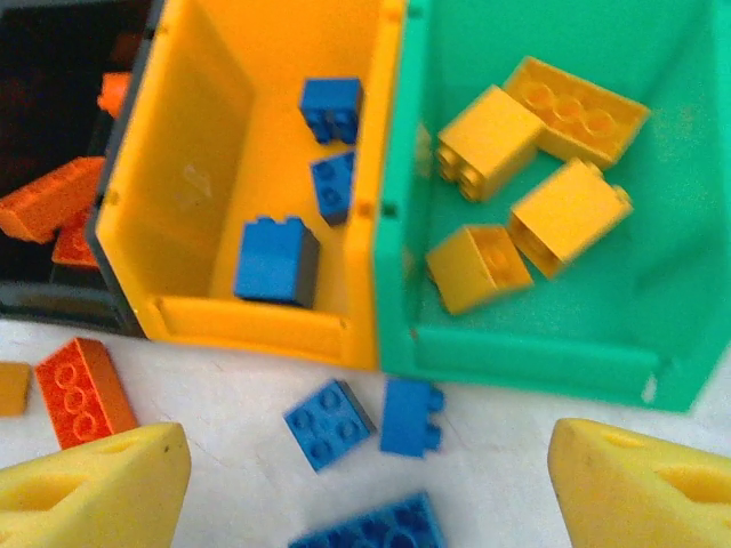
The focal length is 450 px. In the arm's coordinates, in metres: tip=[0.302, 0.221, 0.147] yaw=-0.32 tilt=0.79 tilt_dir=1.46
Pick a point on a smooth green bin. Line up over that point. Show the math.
Smooth green bin: at (674, 308)
Where the gripper would land: (419, 431)
Offset right in the picture ≈ 0.101 m
Offset up in the picture ≈ 0.043 m
Picture right, in the arm's axes = (cos(yaw), sin(yaw)) = (cos(-0.32), sin(-0.32)) = (0.949, -0.315)
Picture up, in the arm's axes = (-sin(yaw), cos(yaw)) = (0.315, 0.949)
Move = offset right · picture right + offset up · picture up = 0.101 · (0.949, -0.315) + 0.043 · (0.315, 0.949) = (0.109, 0.009) m
New position = tip + move = (0.302, 0.221) + (0.109, 0.009) = (0.411, 0.230) m
Distance to move = √(0.109² + 0.009²) = 0.109 m
Lined up already (within 0.02 m)? 0.109 ≥ 0.02, so no
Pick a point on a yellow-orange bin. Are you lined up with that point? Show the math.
Yellow-orange bin: at (194, 171)
Where the gripper would land: (419, 431)
Offset right in the picture ≈ -0.109 m
Offset up in the picture ≈ 0.130 m
Picture right, in the arm's axes = (cos(yaw), sin(yaw)) = (cos(-0.32), sin(-0.32)) = (0.949, -0.315)
Picture up, in the arm's axes = (-sin(yaw), cos(yaw)) = (0.315, 0.949)
Move = offset right · picture right + offset up · picture up = -0.109 · (0.949, -0.315) + 0.130 · (0.315, 0.949) = (-0.062, 0.158) m
New position = tip + move = (0.302, 0.221) + (-0.062, 0.158) = (0.240, 0.379) m
Distance to move = √((-0.062)² + 0.158²) = 0.170 m
Lined up (within 0.02 m)? 0.170 ≥ 0.02, so no
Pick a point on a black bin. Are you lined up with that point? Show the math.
Black bin: at (46, 57)
Where the gripper would land: (419, 431)
Offset right in the picture ≈ -0.216 m
Offset up in the picture ≈ 0.222 m
Picture right, in the arm's axes = (cos(yaw), sin(yaw)) = (cos(-0.32), sin(-0.32)) = (0.949, -0.315)
Picture up, in the arm's axes = (-sin(yaw), cos(yaw)) = (0.315, 0.949)
Move = offset right · picture right + offset up · picture up = -0.216 · (0.949, -0.315) + 0.222 · (0.315, 0.949) = (-0.135, 0.279) m
New position = tip + move = (0.302, 0.221) + (-0.135, 0.279) = (0.167, 0.500) m
Distance to move = √((-0.135)² + 0.279²) = 0.310 m
Lined up (within 0.02 m)? 0.310 ≥ 0.02, so no
